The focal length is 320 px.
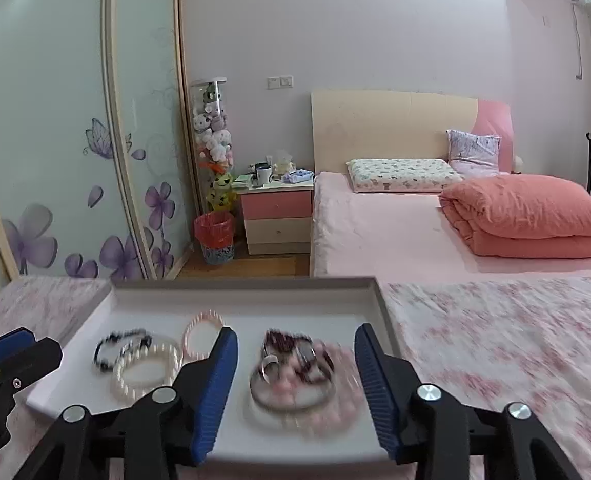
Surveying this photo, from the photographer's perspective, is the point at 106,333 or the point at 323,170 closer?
the point at 106,333

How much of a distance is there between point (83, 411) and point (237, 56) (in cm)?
223.4

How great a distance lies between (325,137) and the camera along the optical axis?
198.1 cm

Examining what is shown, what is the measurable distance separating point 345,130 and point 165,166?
1151 millimetres

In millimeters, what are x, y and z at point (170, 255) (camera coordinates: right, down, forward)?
(-760, 92, 1829)

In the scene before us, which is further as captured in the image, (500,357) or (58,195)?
(58,195)

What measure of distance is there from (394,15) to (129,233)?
2.11 m

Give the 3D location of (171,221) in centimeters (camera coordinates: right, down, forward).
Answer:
(-76.5, -12.2, 185.1)

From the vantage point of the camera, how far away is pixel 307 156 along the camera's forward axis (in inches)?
83.00

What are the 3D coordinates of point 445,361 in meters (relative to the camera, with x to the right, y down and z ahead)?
(0.133, 0.107, 0.244)

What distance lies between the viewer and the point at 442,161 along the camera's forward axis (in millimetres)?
1848

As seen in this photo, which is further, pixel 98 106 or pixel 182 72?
pixel 182 72

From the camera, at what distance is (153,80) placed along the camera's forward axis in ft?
5.07

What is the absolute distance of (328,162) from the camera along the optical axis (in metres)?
2.04

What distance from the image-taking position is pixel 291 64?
6.118 ft

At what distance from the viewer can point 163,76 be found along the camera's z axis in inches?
65.30

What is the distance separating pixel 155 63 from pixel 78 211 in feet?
3.49

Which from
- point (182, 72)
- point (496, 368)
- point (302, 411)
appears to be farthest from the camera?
point (182, 72)

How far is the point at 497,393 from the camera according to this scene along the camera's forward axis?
7.84 inches

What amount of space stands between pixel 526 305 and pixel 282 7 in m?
2.18

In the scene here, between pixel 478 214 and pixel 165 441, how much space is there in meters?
1.15

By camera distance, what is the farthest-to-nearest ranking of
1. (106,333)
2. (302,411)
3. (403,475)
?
(106,333) → (302,411) → (403,475)

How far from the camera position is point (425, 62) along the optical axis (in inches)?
69.77
